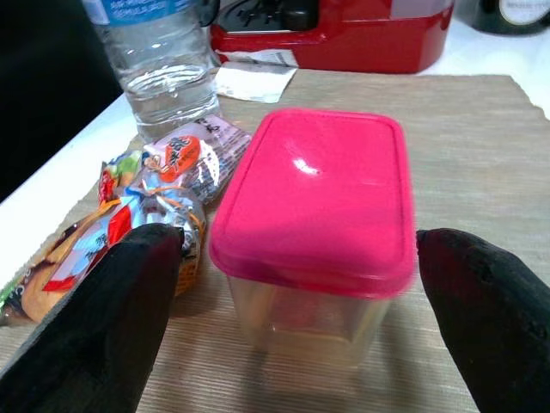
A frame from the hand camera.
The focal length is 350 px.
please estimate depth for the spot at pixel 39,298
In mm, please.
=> 141 mm.
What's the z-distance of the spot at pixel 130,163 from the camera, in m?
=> 0.202 m.
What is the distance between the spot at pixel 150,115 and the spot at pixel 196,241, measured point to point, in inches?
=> 4.2 in.
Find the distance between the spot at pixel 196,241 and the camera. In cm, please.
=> 16.5 cm.
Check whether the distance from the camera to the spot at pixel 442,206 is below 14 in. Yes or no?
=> Yes.
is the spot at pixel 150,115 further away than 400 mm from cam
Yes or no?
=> No.
